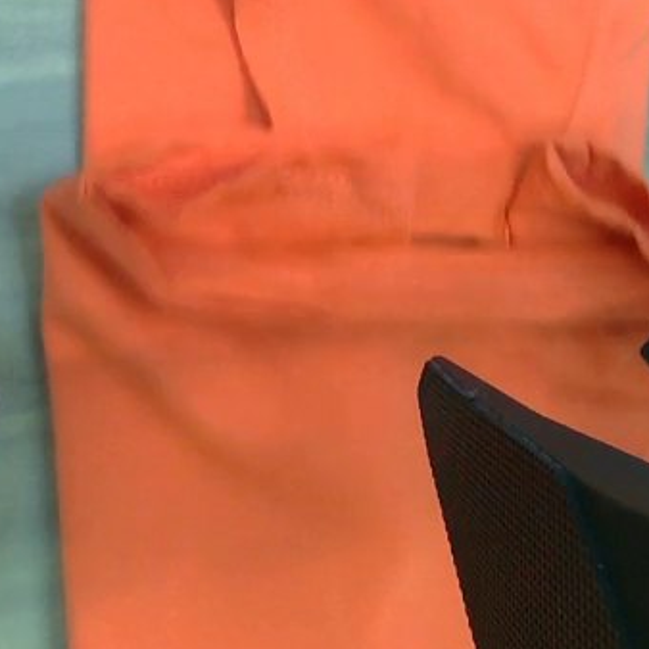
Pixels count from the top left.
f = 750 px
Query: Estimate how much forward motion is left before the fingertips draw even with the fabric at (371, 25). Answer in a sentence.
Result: The approach depth from the fingertips to the fabric at (371, 25) is about 142 millimeters.
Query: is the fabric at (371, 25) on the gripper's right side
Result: yes
